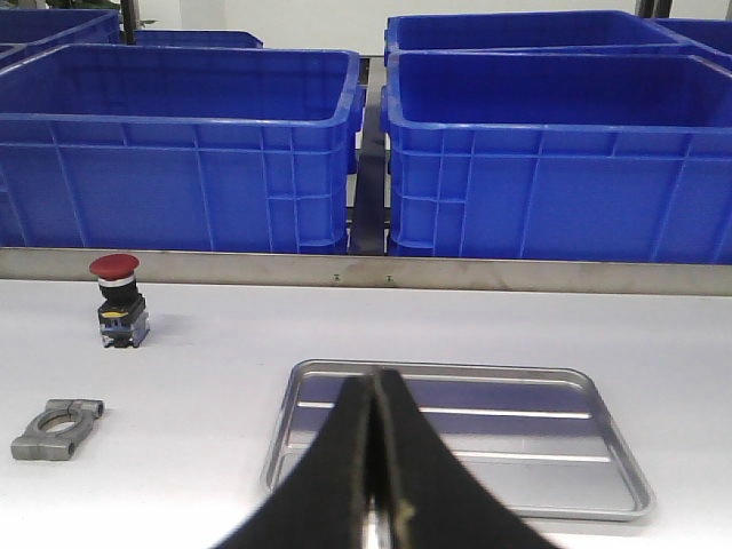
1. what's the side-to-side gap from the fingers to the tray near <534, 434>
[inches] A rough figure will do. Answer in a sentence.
With respect to the gripper tips, the lateral displacement of the tray near <534, 434> is 5 in to the right.
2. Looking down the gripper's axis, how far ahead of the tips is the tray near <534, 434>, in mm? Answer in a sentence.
Moving straight along its axis, the tool tip reaches the level of the tray near <534, 434> after 222 mm.
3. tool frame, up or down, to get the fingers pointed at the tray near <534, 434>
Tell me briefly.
Go down.
